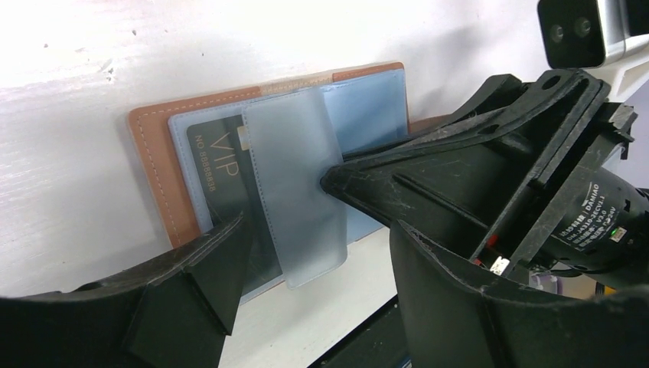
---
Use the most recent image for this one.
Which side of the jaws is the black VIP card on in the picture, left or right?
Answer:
left
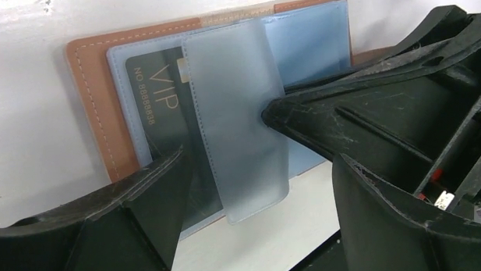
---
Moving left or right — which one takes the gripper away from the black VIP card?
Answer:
right
